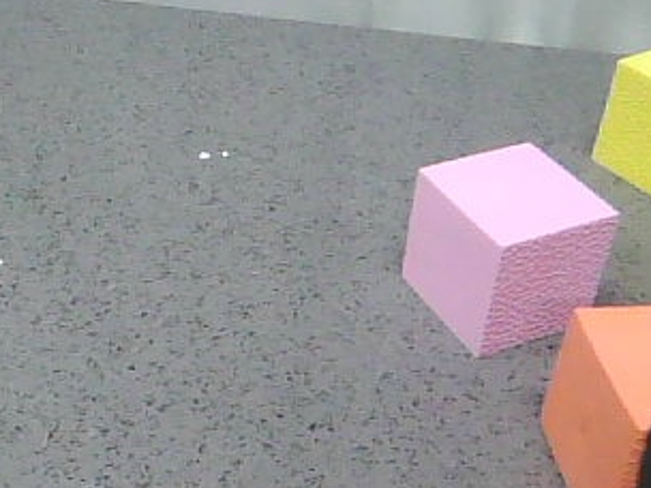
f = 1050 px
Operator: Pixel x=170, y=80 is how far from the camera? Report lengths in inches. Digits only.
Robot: 24.8
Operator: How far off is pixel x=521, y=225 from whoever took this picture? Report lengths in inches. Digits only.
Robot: 16.7
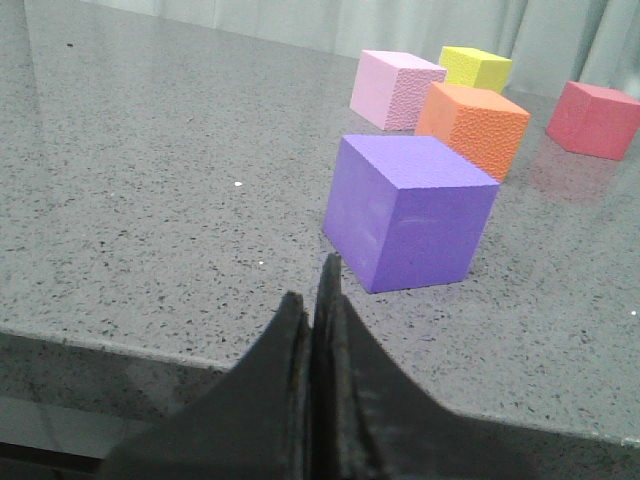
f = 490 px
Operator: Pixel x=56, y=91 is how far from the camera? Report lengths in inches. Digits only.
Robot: 15.9
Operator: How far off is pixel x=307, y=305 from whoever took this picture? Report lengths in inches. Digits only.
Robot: 8.9
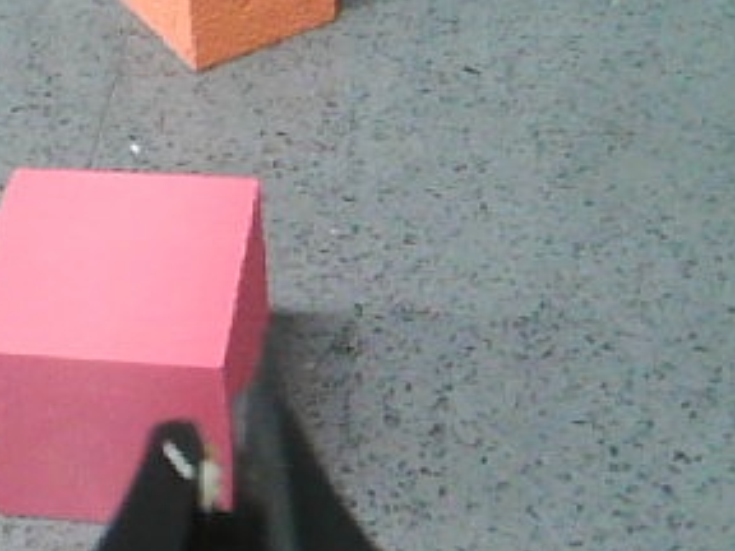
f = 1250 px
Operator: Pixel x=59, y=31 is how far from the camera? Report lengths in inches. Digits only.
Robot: 17.8
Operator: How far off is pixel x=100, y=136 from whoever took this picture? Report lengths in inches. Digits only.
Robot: 16.1
